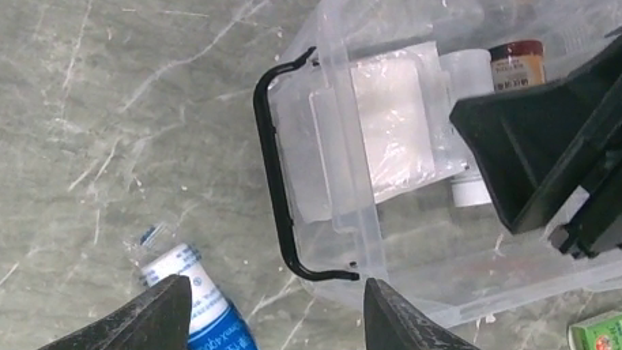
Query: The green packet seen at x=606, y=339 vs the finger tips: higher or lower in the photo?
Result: In the photo, the green packet seen at x=606, y=339 appears lower than the finger tips.
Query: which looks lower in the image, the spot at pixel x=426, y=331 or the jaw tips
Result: The spot at pixel x=426, y=331 is lower in the image.
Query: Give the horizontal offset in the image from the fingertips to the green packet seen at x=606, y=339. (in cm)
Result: The sideways correction needed to align the end effector with the green packet seen at x=606, y=339 is 22.8 centimeters right.
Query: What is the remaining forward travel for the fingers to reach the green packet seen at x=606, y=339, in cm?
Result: Measured along the approach axis, the fingertips are short of the green packet seen at x=606, y=339 by 11.0 centimeters.
